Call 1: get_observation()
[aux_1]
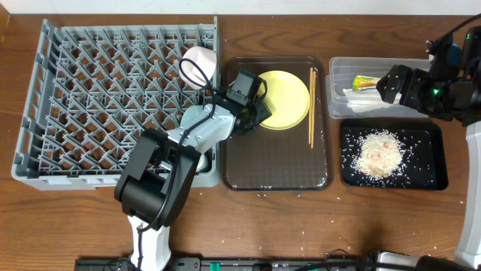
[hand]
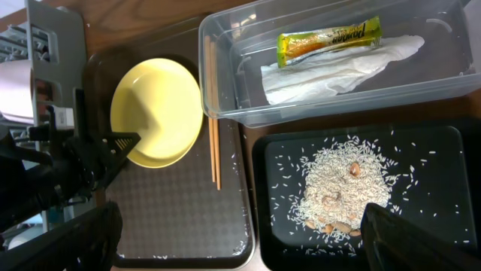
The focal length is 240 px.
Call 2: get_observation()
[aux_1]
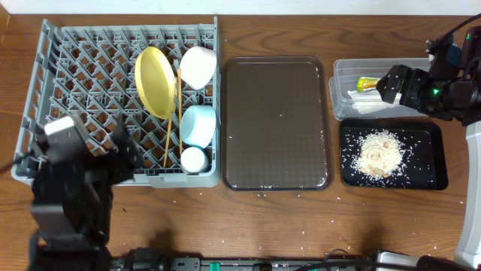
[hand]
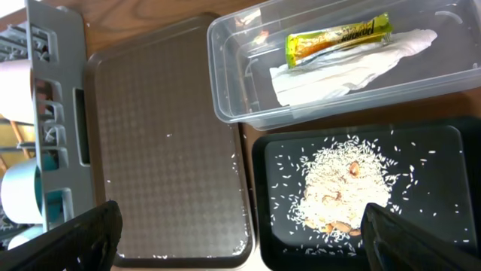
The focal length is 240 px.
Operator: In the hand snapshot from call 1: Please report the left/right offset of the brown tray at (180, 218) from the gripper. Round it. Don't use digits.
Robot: left ten centimetres
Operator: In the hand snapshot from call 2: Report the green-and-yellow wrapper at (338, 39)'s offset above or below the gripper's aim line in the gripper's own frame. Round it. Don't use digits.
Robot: up five centimetres
